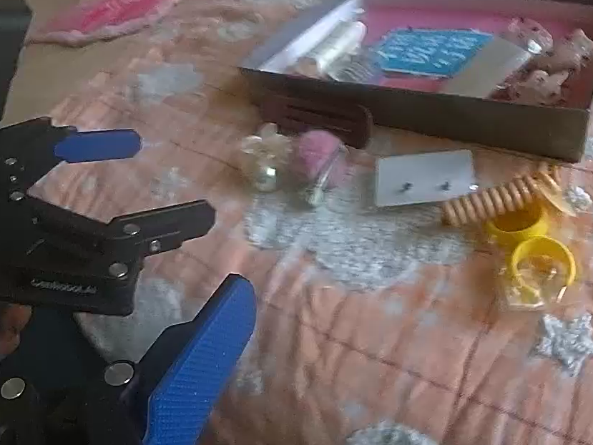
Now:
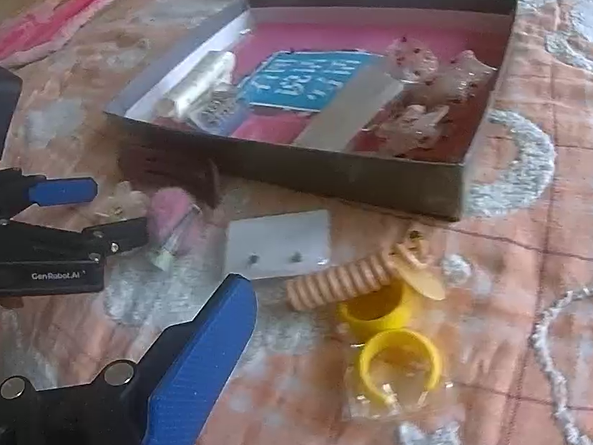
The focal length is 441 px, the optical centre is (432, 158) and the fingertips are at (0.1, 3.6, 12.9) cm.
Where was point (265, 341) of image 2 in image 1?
[417, 254]
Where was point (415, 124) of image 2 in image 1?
[545, 83]
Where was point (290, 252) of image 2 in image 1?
[440, 181]
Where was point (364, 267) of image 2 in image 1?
[512, 189]
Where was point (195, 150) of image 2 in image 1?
[345, 98]
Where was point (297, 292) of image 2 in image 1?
[454, 209]
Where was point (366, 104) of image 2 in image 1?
[497, 68]
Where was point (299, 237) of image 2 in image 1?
[446, 169]
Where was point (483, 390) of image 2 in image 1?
out of view
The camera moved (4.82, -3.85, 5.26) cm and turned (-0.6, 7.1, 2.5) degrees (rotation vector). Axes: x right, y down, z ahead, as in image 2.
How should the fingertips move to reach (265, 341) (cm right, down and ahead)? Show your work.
Match in image 1: (417, 254)
Lens distortion: too large to triangulate
Estimated depth ≈ 19.9 cm
Right of the camera ≈ -8.6 cm
Down from the camera ≈ 9.3 cm
Offset = (right, down, depth) − fingertips = (-8.6, 9.3, 19.9) − (0.1, 3.6, 12.9) = (-8.7, 5.7, 7.0) cm
Between the fingers? no
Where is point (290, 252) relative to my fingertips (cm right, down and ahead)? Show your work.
Match in image 1: (440, 181)
Lens distortion: too large to triangulate
Estimated depth ≈ 22.7 cm
Right of the camera ≈ -7.7 cm
Down from the camera ≈ 5.1 cm
Offset = (right, down, depth) − fingertips = (-7.7, 5.1, 22.7) − (0.1, 3.6, 12.9) = (-7.8, 1.5, 9.8) cm
Between the fingers? no
